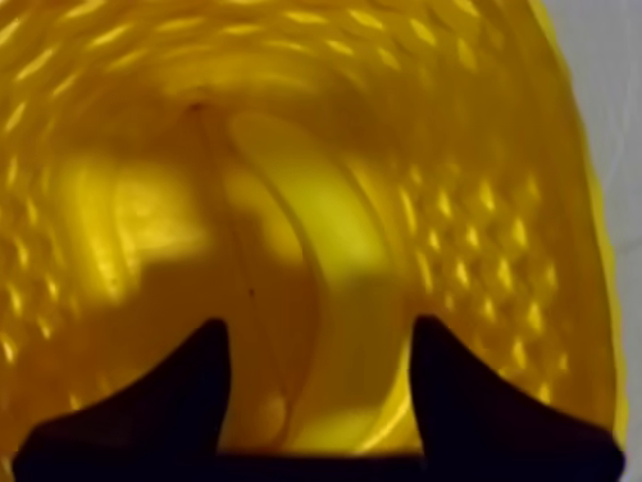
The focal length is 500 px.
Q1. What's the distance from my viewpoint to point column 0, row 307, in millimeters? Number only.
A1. 131

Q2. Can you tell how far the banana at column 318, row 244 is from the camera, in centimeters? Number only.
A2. 20.5

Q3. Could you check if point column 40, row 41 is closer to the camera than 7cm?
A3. no

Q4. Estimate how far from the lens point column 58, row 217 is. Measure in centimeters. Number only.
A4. 17.4

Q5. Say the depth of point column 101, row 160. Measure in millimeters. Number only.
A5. 186

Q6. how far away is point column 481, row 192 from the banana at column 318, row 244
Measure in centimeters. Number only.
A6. 7.3

